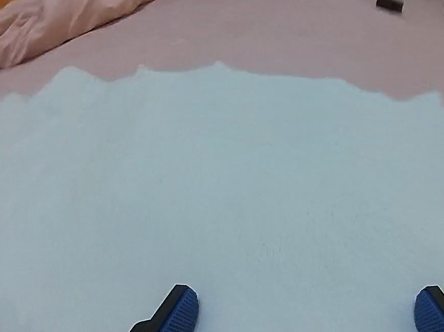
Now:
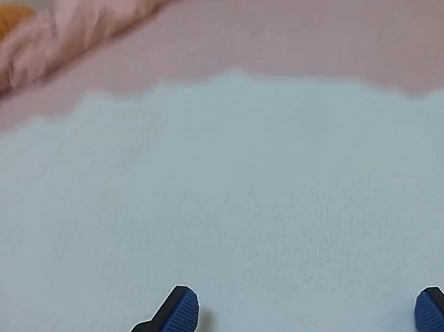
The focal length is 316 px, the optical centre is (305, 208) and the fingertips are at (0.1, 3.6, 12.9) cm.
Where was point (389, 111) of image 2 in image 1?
[376, 113]
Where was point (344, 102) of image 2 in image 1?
[331, 100]
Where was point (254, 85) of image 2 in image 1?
[241, 79]
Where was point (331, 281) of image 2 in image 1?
[326, 279]
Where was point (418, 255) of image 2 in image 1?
[411, 255]
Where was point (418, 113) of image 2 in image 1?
[405, 119]
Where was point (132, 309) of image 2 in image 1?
[113, 303]
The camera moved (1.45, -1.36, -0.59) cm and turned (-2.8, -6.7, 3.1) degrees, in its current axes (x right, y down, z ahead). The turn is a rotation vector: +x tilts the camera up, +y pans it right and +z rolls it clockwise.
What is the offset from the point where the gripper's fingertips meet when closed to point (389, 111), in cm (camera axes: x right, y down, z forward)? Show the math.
Same point in image 1: (376, 113)
Lens distortion: too large to triangulate
Depth by eye: about 23.0 cm
Right of the camera: about 6.5 cm
Down from the camera: about -7.5 cm
Offset = (right, down, depth) - fingertips = (6.5, -7.5, 23.0) - (0.1, 3.6, 12.9) = (6.4, -11.1, 10.1) cm
If I closed now, would that point be between the fingertips? no
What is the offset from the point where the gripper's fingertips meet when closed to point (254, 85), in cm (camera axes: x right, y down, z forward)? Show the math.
Same point in image 1: (241, 79)
Lens distortion: too large to triangulate
Depth by eye: about 26.0 cm
Right of the camera: about -4.5 cm
Down from the camera: about -10.8 cm
Offset = (right, down, depth) - fingertips = (-4.5, -10.8, 26.0) - (0.1, 3.6, 12.9) = (-4.6, -14.4, 13.1) cm
If I closed now, would that point be between the fingertips? no
